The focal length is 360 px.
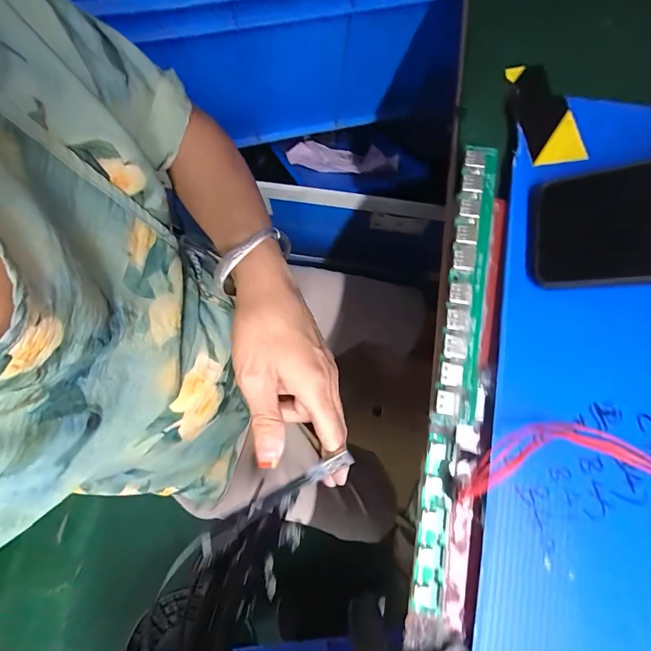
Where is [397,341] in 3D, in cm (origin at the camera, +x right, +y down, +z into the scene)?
(11.2, 2.5, 56.6)

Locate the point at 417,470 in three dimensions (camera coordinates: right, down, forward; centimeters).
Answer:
(21.7, 34.3, 85.3)

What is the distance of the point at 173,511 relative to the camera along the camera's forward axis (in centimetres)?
110.6

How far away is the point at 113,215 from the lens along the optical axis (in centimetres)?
23.9

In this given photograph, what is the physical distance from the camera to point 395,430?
2.958ft

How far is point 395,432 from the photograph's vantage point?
0.902 m

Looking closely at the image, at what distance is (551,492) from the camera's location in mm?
210

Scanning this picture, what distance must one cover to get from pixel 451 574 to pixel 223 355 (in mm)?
287

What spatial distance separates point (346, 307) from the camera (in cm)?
55.6

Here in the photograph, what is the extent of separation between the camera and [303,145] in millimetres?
682

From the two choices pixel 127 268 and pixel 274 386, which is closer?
pixel 274 386

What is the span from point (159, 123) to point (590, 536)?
392 mm

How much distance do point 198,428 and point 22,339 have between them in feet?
0.831

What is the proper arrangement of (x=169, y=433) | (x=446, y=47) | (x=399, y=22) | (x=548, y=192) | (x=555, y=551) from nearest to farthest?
(x=555, y=551) < (x=548, y=192) < (x=169, y=433) < (x=399, y=22) < (x=446, y=47)

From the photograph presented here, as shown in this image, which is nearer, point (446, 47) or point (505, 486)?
point (505, 486)

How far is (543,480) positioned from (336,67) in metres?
0.518

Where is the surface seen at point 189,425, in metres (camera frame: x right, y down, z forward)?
(-0.145, 0.107, 0.384)

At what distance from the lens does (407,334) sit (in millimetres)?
545

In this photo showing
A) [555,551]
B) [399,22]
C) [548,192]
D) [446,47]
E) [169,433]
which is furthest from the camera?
[446,47]

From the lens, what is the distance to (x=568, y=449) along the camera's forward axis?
8.42 inches

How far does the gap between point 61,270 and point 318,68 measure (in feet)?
1.449

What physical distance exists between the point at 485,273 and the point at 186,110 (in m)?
0.255
